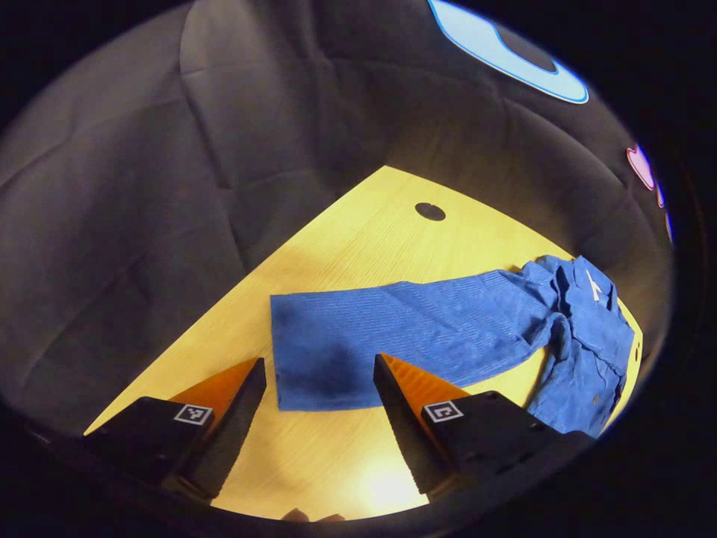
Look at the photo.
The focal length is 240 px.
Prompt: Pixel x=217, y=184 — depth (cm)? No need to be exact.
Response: Approximately 42 centimeters.

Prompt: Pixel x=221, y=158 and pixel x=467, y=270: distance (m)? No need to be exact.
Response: Approximately 0.51 meters.

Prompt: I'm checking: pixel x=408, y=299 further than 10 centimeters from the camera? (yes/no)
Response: Yes.

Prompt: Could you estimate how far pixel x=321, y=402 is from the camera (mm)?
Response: Approximately 184 millimeters.

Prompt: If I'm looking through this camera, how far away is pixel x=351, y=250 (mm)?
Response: Approximately 316 millimeters.

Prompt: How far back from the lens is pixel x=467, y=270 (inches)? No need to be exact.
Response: Approximately 13 inches.

